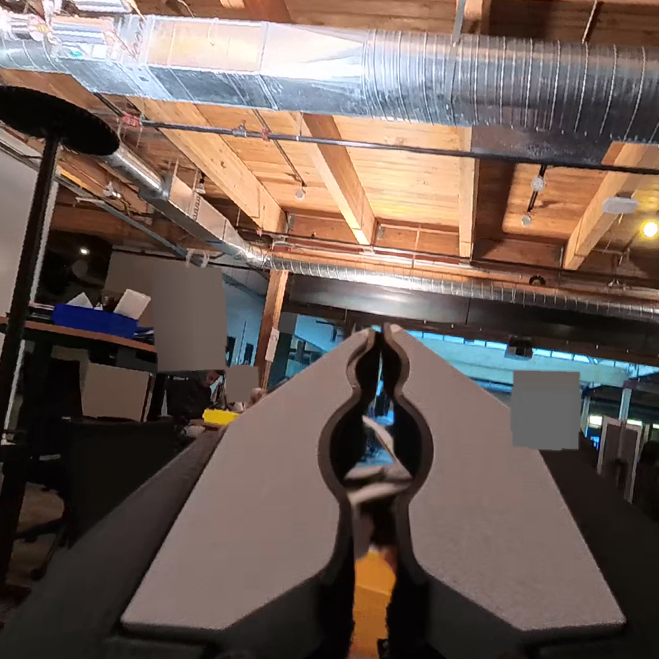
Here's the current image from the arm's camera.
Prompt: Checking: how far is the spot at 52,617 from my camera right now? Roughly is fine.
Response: It's roughly 7 cm from the lens.

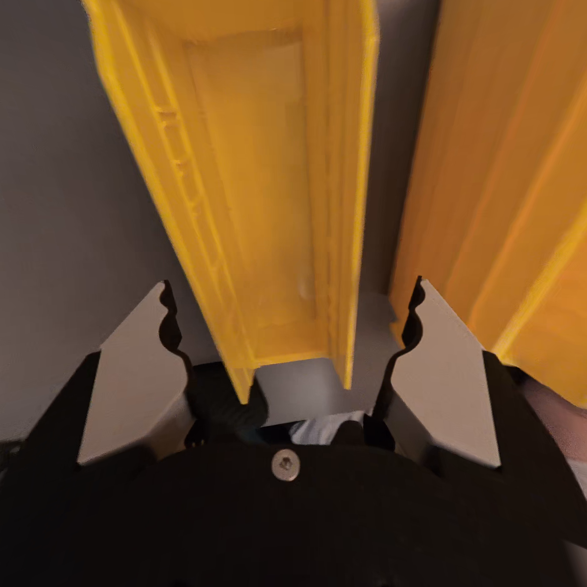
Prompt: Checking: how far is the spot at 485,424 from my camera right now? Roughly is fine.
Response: It's roughly 6 cm from the lens.

